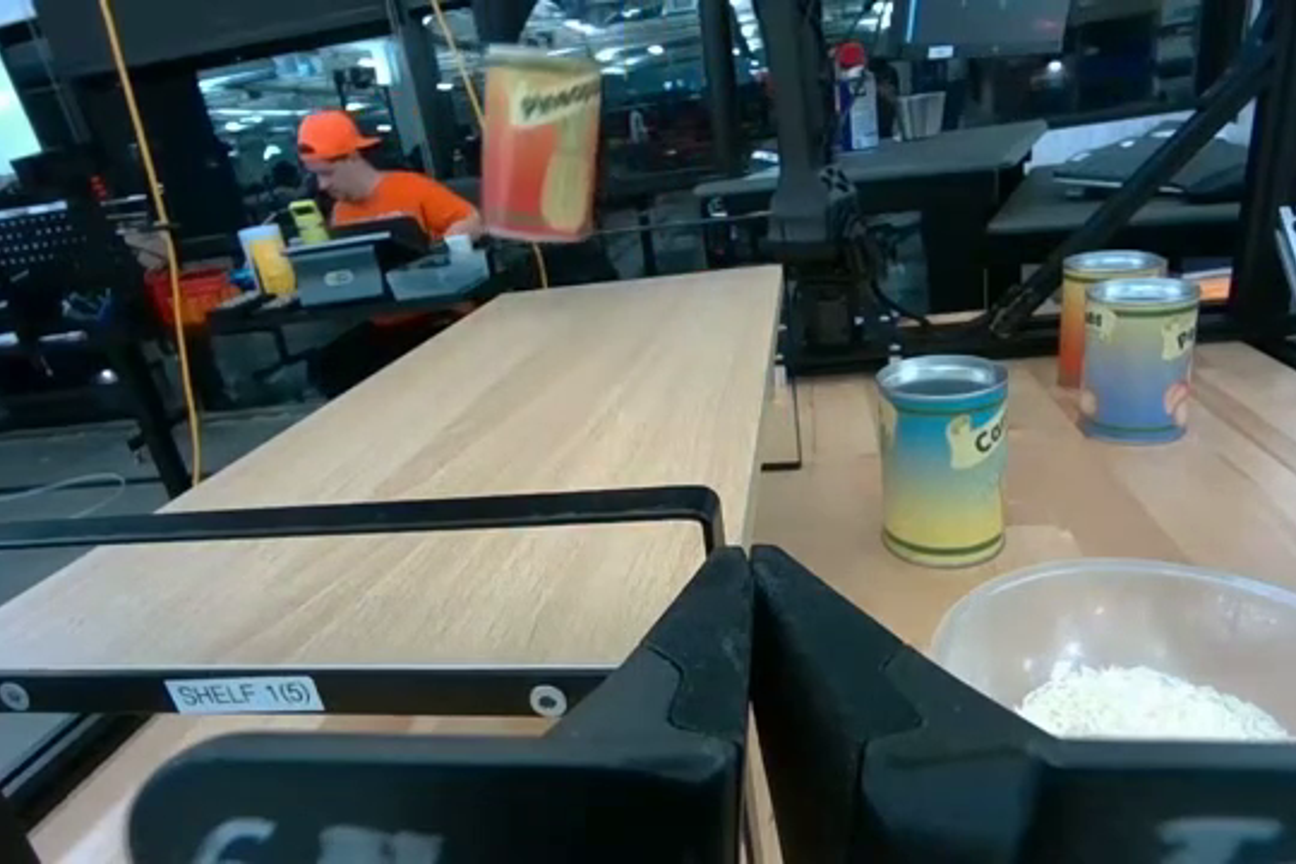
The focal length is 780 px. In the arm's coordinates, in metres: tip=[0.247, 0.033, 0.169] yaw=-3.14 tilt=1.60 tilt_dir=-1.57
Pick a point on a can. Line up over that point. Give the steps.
Can: at (942, 392)
Going straight down, the gripper lands at: (757, 741)
Offset right in the picture ~ 0.122 m
Offset up in the picture ~ 0.289 m
Picture right, in the arm's axes = (cos(yaw), sin(yaw)) = (cos(-3.14), sin(-3.14)) = (-1.000, -0.002)
Picture up, in the arm's axes = (-sin(yaw), cos(yaw)) = (0.002, -1.000)
Move = offset right * picture right + offset up * picture up = 0.122 * (-1.000, -0.002) + 0.289 * (0.002, -1.000) = (-0.121, -0.289) m
New position = tip + move = (0.247, 0.033) + (-0.121, -0.289) = (0.126, -0.256) m
Length of the move = sqrt((-0.121)**2 + (-0.289)**2) = 0.313 m
Lined up already (within 0.02 m)? 0.313 >= 0.02, so no
